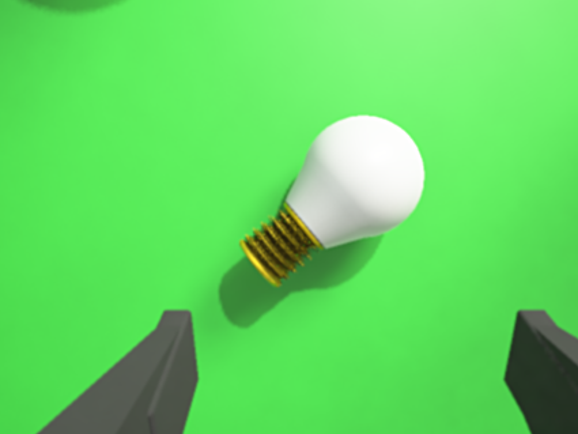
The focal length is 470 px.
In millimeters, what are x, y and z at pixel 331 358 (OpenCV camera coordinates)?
(20, 67, 224)

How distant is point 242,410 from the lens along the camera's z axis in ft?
0.736

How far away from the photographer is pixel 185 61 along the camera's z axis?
0.211 m

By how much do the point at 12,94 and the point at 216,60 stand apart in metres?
0.092

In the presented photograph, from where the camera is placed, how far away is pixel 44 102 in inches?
8.28

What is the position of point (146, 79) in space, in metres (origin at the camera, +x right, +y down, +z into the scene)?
(-0.065, -0.063, 0.211)

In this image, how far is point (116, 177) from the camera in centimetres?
21.4

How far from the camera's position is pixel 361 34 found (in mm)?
214

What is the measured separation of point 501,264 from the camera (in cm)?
22.4

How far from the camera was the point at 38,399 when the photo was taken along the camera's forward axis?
220 mm

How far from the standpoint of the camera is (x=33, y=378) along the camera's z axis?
0.719ft
